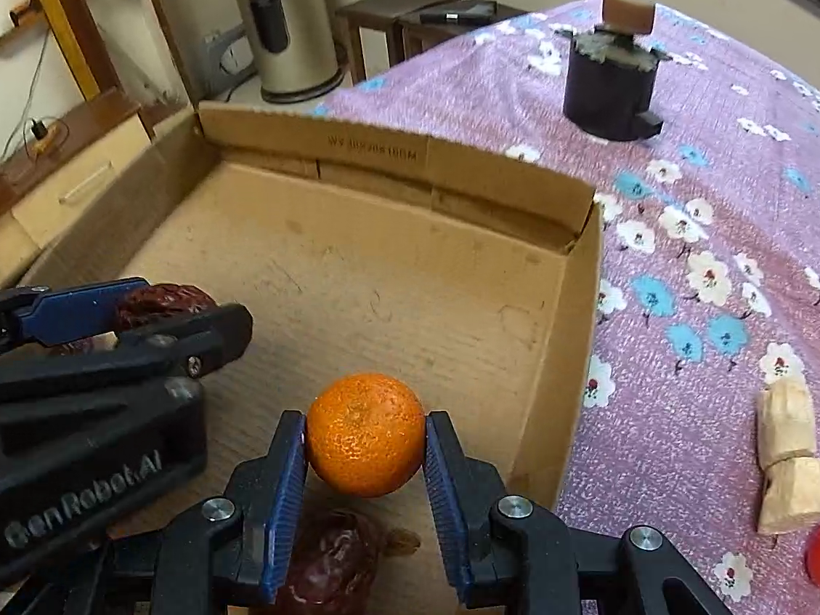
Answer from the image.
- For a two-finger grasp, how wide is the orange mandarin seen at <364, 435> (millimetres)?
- The orange mandarin seen at <364, 435>: about 30 millimetres.
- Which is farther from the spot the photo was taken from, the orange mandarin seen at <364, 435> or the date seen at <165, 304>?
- Probably the date.
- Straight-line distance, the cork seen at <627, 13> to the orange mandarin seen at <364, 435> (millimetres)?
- Somewhere around 259 millimetres.
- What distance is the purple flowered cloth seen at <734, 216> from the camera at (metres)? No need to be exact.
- The purple flowered cloth seen at <734, 216> sits about 0.17 metres away.
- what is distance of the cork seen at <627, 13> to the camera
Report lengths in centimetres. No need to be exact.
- 18 centimetres from the camera.
